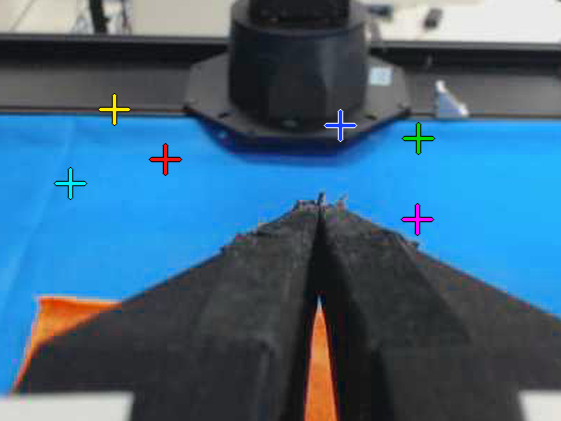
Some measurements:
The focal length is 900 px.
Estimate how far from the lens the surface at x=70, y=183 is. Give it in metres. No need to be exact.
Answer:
Approximately 0.74 metres
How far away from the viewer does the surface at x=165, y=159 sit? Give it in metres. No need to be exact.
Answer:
Approximately 0.78 metres
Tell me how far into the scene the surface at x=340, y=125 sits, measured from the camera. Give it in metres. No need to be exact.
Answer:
Approximately 0.79 metres
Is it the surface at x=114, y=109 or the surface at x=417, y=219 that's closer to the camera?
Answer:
The surface at x=417, y=219
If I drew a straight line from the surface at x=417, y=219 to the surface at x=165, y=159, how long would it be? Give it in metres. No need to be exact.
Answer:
Approximately 0.23 metres
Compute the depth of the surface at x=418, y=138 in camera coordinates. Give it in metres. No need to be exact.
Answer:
Approximately 0.80 metres
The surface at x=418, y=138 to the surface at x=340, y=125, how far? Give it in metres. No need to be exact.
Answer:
Approximately 0.07 metres
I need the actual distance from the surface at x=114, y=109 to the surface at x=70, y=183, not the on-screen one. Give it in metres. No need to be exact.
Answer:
Approximately 0.13 metres
